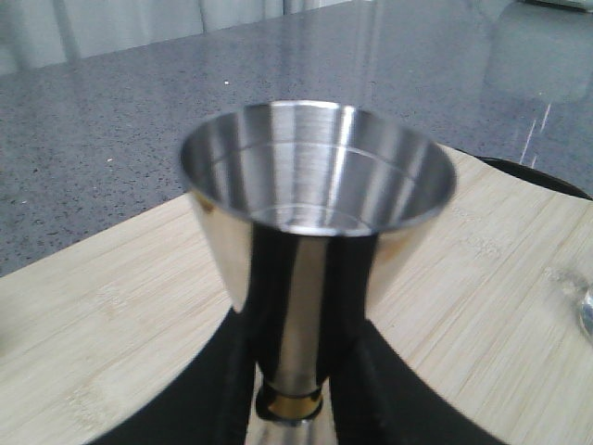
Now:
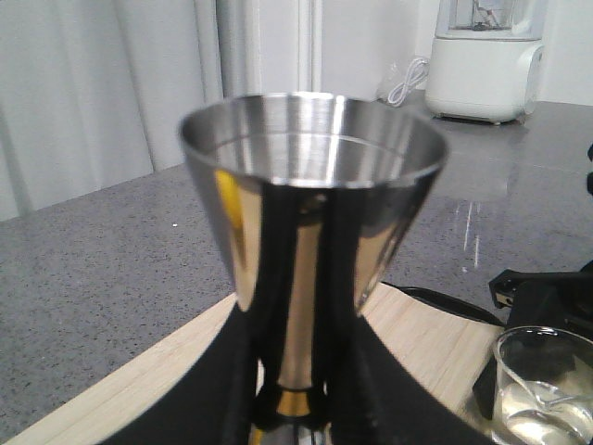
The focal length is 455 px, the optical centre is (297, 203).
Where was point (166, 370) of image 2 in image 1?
hidden
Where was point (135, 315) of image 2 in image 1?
hidden
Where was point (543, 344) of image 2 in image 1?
out of view
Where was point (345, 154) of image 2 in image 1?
moved
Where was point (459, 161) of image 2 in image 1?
[544, 45]
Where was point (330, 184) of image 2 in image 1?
moved
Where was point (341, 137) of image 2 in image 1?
moved
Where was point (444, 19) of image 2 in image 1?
out of view
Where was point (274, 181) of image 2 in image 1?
moved
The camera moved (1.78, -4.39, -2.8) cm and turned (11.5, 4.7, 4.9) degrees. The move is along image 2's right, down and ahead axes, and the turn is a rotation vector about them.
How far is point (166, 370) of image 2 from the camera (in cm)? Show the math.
In image 1: hidden, so can't triangulate
Depth by eye ≈ 28.1 cm
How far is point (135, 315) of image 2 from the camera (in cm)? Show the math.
In image 1: hidden, so can't triangulate
Depth by eye ≈ 35.5 cm
